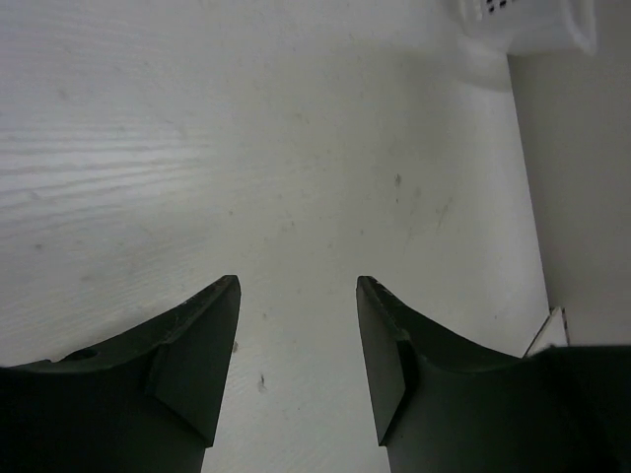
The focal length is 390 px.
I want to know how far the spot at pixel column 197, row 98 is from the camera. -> 7.6 in
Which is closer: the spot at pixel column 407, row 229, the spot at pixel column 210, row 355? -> the spot at pixel column 210, row 355
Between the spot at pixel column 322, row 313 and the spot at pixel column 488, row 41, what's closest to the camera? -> the spot at pixel column 322, row 313
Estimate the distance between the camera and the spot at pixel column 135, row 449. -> 2.7 in
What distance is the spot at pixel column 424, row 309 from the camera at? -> 13.4 in
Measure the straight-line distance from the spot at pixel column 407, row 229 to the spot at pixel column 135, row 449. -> 11.4 in
